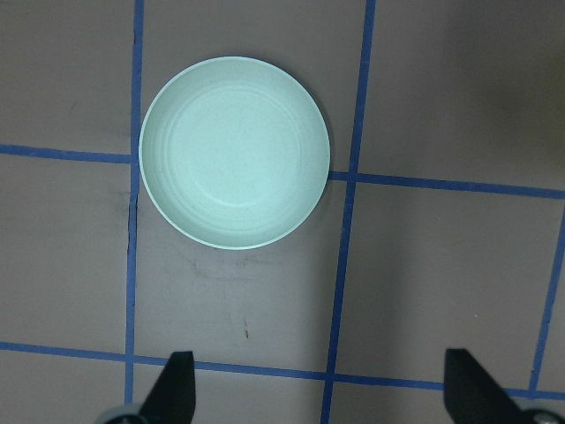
Operator: How far should you strafe to line up with the pale green plate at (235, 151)? Roughly is fine. Tell me briefly.
Robot: My estimate is 7 centimeters to the left.
Operator: Along the gripper's pointing direction, would the pale green plate lie beyond a 20 centimeters advance? Write 1 for yes and 0 for no.
Robot: 1
Operator: In the end effector frame, what up/down move lines me up with the pale green plate? Roughly is fine. Tell me briefly.
Robot: Jog 9 centimeters up.
